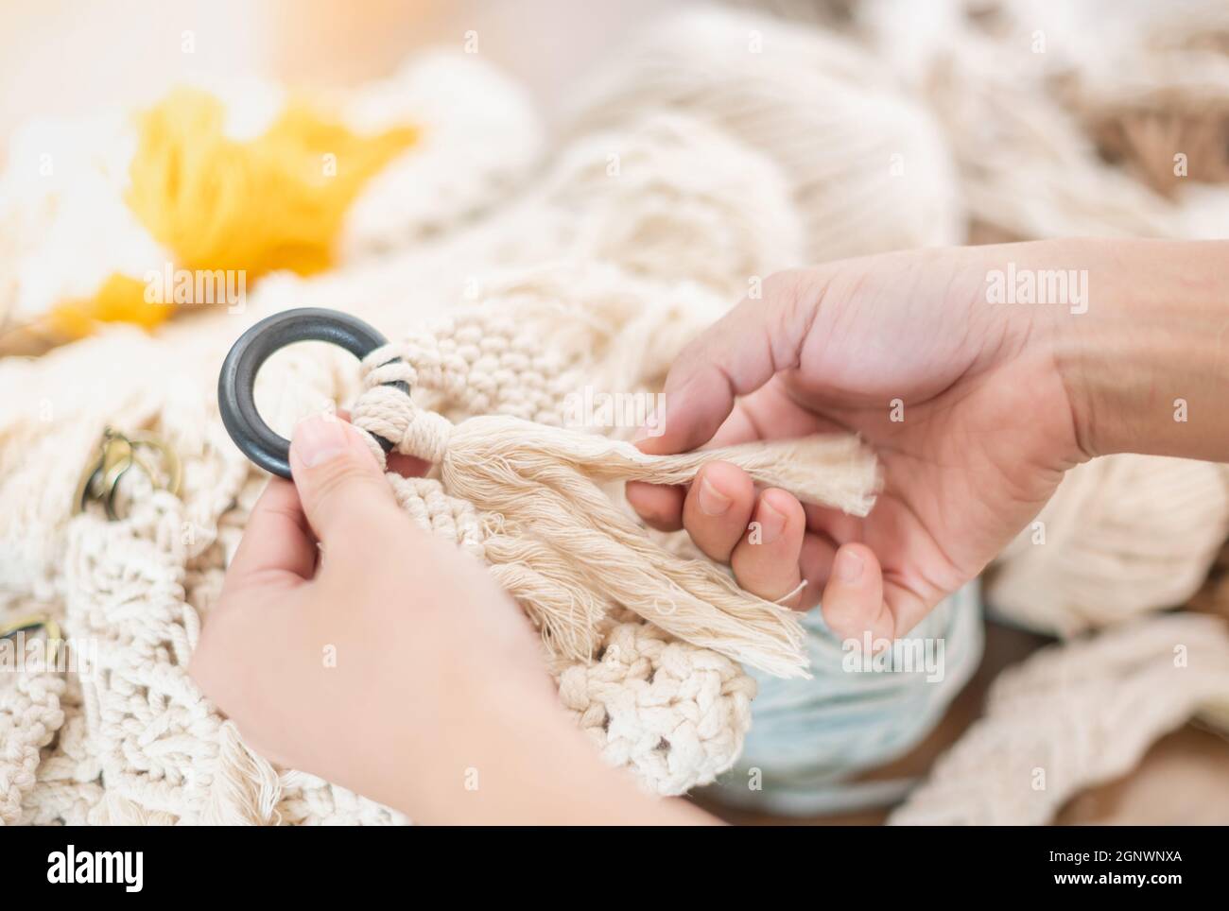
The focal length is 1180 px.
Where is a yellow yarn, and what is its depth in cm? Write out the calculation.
Location: (236, 197)
Opposite edges: (52, 315), (413, 128)
Apparent size = √((413 - 52)² + (315 - 128)²) = 407 px
True size ≈ 14.2 cm
Depth = focal length × true size / apparent size = 1180 × 14.2 / 407 = 41.2 cm
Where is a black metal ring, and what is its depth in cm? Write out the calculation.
Location: (259, 353)
Opposite edges: (230, 435), (340, 312)
Apparent size = √((340 - 230)² + (435 - 312)²) = 165 px
True size ≈ 4.2 cm
Depth = focal length × true size / apparent size = 1180 × 4.2 / 165 = 30.0 cm
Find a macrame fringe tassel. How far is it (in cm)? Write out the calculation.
Location: (601, 538)
Opposite edges: (354, 420), (867, 512)
Apparent size = √((867 - 354)² + (512 - 420)²) = 521 px
True size ≈ 14.0 cm
Depth = focal length × true size / apparent size = 1180 × 14.0 / 521 = 31.7 cm
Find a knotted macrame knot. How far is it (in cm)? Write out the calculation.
Location: (397, 410)
Opposite edges: (364, 359), (435, 462)
Apparent size = √((435 - 364)² + (462 - 359)²) = 125 px
True size ≈ 3.3 cm
Depth = focal length × true size / apparent size = 1180 × 3.3 / 125 = 31.2 cm
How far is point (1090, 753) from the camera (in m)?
0.43
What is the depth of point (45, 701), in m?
0.32
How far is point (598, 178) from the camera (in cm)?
41.6
